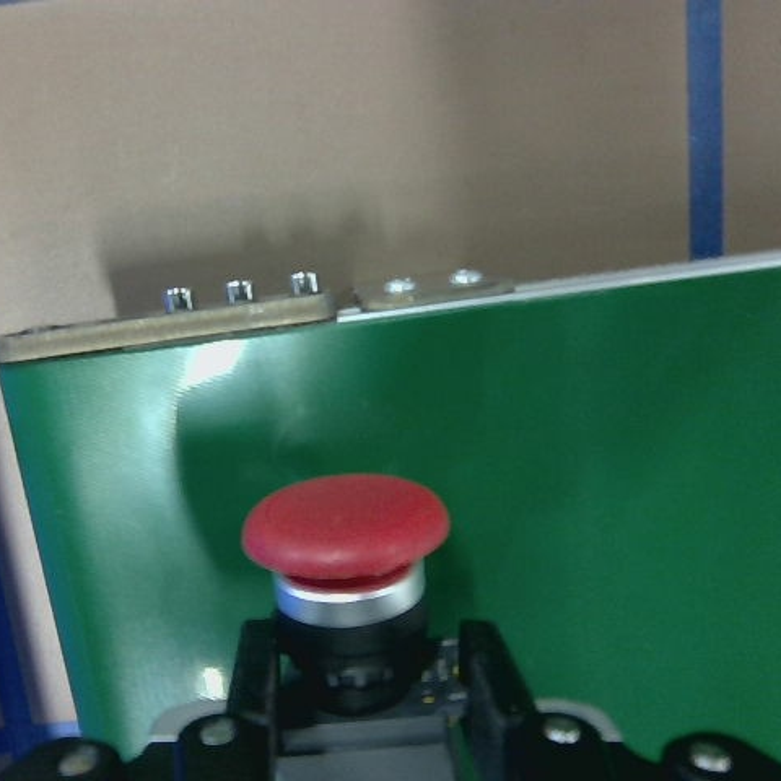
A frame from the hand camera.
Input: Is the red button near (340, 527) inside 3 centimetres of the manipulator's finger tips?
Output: Nope
